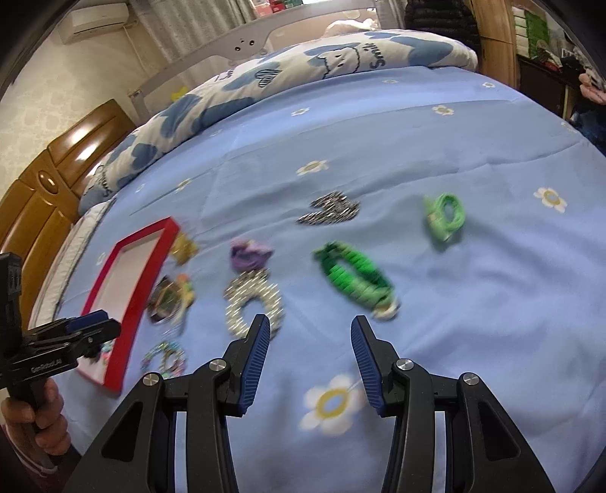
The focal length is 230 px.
point x=327, y=108 vs the bed at x=378, y=125 nearer	the bed at x=378, y=125
point x=253, y=237 depth from viewpoint	0.27 metres
measured depth of point x=325, y=71	0.61 metres
point x=223, y=153 vs point x=245, y=454 nearer	point x=245, y=454
point x=209, y=225 depth estimate	0.32 metres
